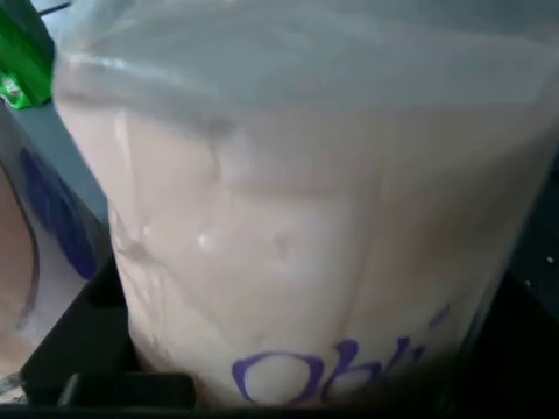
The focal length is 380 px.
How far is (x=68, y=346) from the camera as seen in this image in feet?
0.251

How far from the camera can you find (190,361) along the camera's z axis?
70 mm

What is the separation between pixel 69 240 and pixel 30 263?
0.047m

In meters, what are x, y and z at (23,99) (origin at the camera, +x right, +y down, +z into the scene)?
(-0.284, -0.123, 0.414)

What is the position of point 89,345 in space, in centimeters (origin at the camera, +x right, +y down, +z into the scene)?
(-3.9, 2.8, 7.7)

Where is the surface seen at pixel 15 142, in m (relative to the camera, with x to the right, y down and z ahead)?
(-0.132, -0.034, 0.187)

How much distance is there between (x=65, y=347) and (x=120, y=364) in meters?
0.012

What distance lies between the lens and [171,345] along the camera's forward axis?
71 mm

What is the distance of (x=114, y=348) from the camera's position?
3.02 inches

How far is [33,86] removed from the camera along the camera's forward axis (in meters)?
0.408

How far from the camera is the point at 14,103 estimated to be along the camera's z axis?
416 millimetres

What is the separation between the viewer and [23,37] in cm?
38.6

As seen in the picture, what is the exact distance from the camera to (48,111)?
0.421 metres

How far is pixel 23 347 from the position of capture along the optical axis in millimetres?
149

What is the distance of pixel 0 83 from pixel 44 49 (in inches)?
2.53
